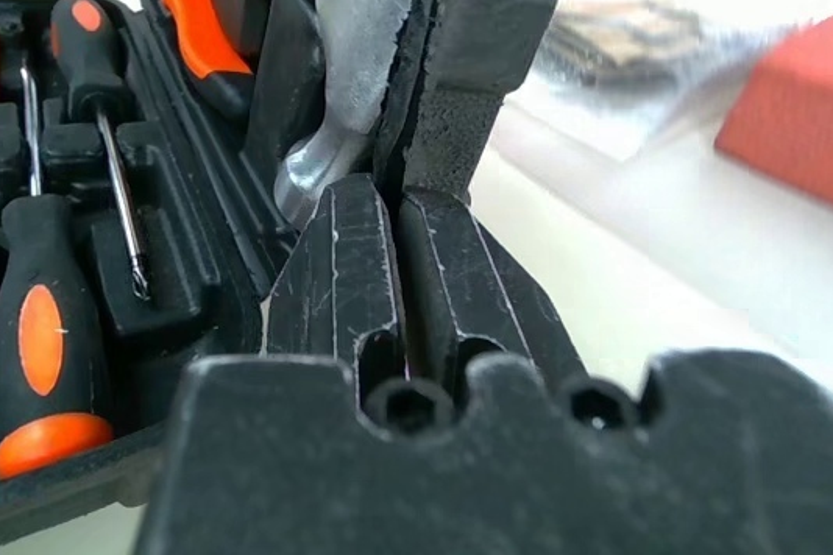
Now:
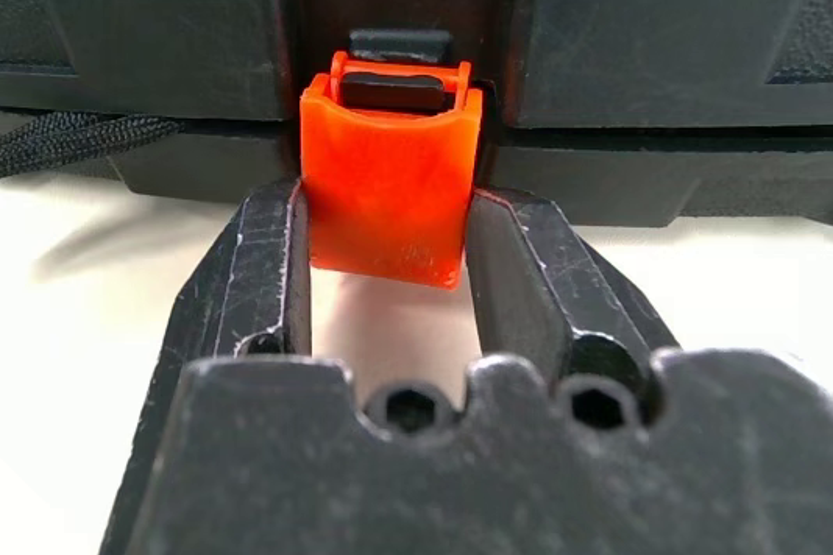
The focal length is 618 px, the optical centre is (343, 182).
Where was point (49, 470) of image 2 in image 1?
out of view
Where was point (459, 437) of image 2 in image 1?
on the gripper
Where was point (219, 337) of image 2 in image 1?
on the gripper
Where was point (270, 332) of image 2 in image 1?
on the gripper
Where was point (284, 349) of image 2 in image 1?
on the gripper
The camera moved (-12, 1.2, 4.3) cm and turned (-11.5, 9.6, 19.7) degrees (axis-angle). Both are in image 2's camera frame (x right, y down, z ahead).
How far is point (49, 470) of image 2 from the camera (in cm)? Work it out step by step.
Match in image 1: out of view, so can't triangulate
Depth by eye ≈ 11.2 cm
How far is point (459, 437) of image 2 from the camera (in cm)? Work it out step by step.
Match in image 1: it moves with the camera, so can't triangulate
Depth by eye ≈ 5.0 cm
